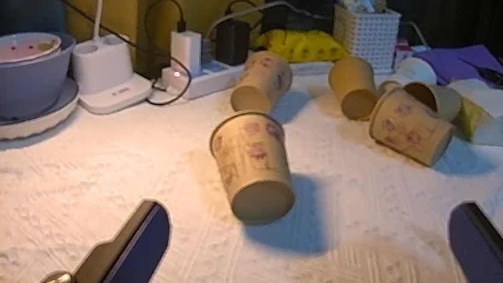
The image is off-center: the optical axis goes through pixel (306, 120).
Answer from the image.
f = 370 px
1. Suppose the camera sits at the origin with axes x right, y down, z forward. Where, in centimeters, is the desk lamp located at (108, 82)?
-27.2, -3.4, 46.3
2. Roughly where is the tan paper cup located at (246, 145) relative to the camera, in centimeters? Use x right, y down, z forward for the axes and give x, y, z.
-4.8, 3.1, 30.1
